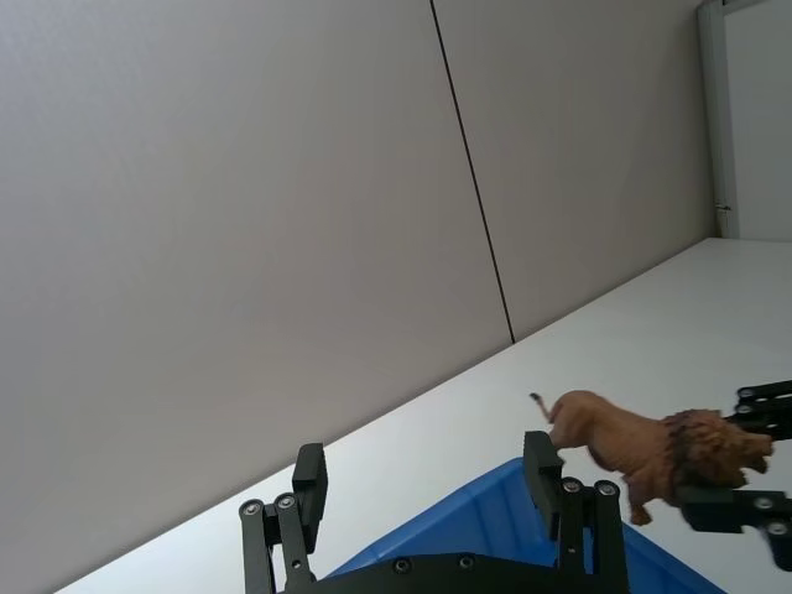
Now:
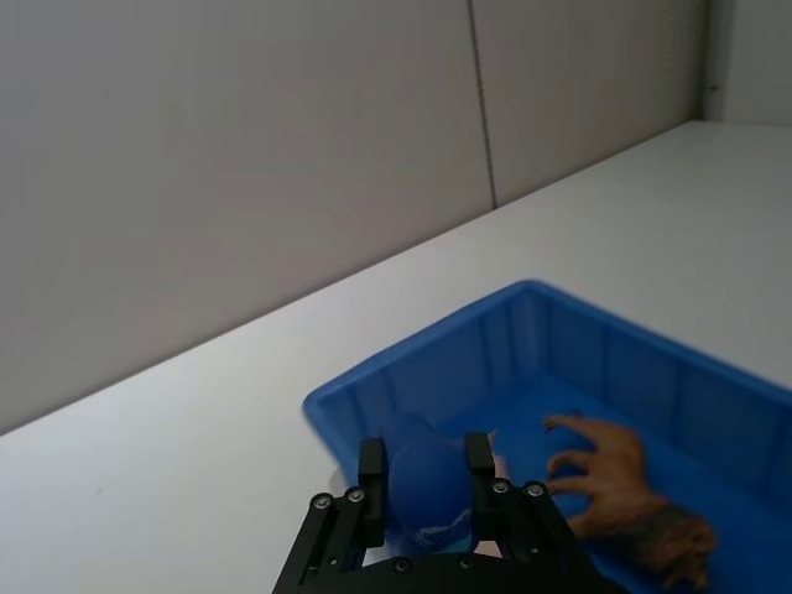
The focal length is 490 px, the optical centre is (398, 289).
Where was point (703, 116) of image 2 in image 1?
[720, 233]
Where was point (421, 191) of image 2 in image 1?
[438, 333]
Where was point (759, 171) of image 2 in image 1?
[775, 299]
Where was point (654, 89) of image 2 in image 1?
[664, 214]
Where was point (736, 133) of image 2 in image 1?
[754, 252]
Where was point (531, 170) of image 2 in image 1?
[547, 301]
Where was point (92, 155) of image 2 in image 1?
[138, 335]
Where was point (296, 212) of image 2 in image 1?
[318, 365]
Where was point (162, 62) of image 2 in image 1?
[200, 252]
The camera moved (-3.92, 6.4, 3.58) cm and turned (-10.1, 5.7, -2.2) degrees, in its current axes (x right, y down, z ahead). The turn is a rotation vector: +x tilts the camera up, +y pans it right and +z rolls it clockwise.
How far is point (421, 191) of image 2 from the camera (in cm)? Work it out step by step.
In image 1: (438, 333)
Lens distortion: small
Without the rotation = (438, 333) rotated by (10.1, -5.7, 2.2) degrees = (389, 247)
Parallax in y = 247 - 191 = 56 px
Pixels from centre = 247 - 289 = -42 px
Depth = (focal length * move down - pixels from centre * move ahead) / parallax = (490 * 6.4 - (-42) * 3.58) / 56 = (3136 - (-150.36)) / 56 = 3286.36 / 56 = 58.7 cm
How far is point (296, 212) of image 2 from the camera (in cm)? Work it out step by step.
In image 1: (318, 365)
Lens distortion: small
Without the rotation = (318, 365) rotated by (10.1, -5.7, 2.2) degrees = (267, 275)
Parallax in y = 275 - 212 = 63 px
Pixels from centre = 275 - 289 = -14 px
Depth = (focal length * move down - pixels from centre * move ahead) / parallax = (490 * 6.4 - (-14) * 3.58) / 63 = (3136 - (-50.12)) / 63 = 3186.12 / 63 = 50.6 cm
